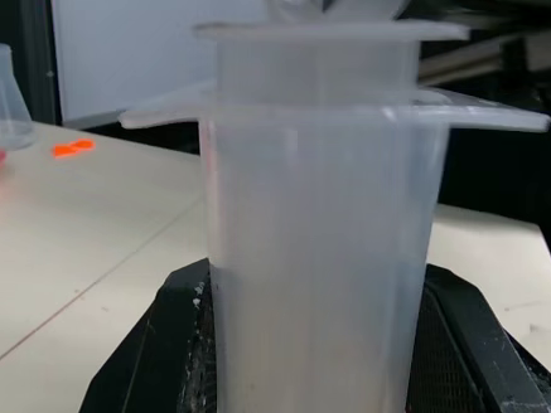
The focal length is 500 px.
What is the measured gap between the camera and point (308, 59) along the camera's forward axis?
6.8 centimetres

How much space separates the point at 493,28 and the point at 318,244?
0.070 m

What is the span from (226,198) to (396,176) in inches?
0.98

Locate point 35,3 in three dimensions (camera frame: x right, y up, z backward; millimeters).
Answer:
(-494, 421, -1022)

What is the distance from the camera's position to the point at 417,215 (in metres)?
0.074

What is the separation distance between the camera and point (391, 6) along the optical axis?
0.074 meters

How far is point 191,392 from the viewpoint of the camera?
0.210ft

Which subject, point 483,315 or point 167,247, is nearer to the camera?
point 483,315

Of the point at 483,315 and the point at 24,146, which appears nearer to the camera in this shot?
the point at 483,315

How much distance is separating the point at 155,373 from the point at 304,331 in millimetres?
23

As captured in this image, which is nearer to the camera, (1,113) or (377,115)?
(377,115)

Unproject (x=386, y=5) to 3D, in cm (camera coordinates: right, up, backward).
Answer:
(1.6, 2.9, -7.4)

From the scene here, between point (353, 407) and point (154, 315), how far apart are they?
0.035 metres

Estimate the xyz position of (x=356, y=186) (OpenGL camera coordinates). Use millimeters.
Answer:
(11, 3, -69)

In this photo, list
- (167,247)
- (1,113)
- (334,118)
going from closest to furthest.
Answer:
1. (334,118)
2. (167,247)
3. (1,113)

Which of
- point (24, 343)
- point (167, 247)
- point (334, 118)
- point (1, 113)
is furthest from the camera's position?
point (1, 113)

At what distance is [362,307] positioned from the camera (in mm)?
73

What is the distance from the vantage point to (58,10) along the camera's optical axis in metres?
1.072

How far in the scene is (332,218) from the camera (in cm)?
7.0

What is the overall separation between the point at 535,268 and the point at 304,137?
0.546 m

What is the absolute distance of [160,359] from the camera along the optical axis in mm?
66

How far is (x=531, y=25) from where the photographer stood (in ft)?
0.342
